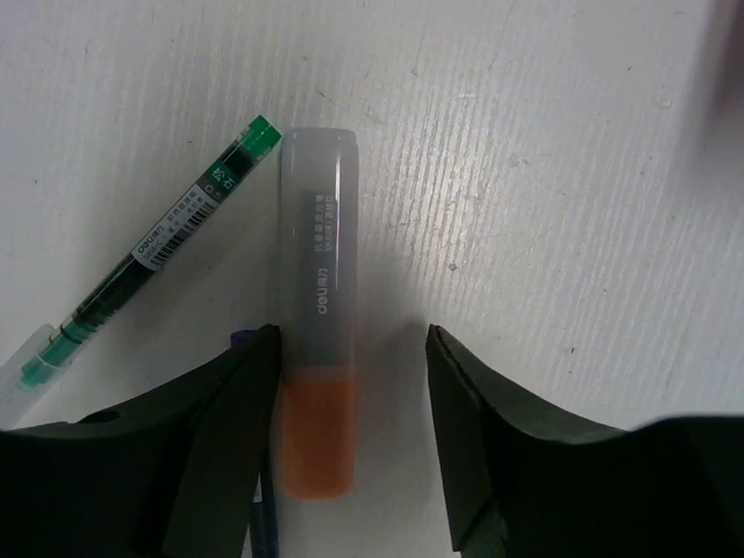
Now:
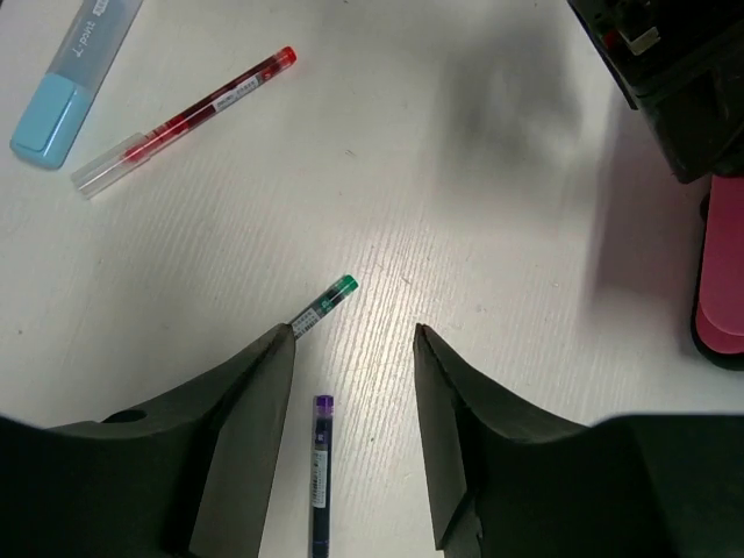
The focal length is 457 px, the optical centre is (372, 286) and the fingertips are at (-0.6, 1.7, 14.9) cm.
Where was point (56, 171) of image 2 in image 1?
out of view
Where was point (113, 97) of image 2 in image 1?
out of view
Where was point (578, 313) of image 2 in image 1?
[703, 156]
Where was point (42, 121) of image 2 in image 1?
out of view
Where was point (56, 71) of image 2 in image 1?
out of view
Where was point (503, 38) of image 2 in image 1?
out of view
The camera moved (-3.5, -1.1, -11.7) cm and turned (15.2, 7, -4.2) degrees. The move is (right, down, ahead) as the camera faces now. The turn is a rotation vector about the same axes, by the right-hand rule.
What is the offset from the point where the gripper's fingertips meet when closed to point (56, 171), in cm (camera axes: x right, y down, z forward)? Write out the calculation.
In image 1: out of view, so can't triangulate
Depth by eye ≈ 24.0 cm
Right of the camera ≈ -16.9 cm
Down from the camera ≈ -6.1 cm
Offset = (right, down, depth) - fingertips = (-16.9, -6.1, 24.0) - (-0.6, 1.7, 14.9) = (-16.3, -7.8, 9.1) cm
Between the fingers? no
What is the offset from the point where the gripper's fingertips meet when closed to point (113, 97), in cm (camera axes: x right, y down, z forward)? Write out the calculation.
In image 1: out of view, so can't triangulate
Depth by eye ≈ 24.9 cm
Right of the camera ≈ -14.3 cm
Down from the camera ≈ -10.4 cm
Offset = (right, down, depth) - fingertips = (-14.3, -10.4, 24.9) - (-0.6, 1.7, 14.9) = (-13.7, -12.1, 10.0) cm
Between the fingers? no
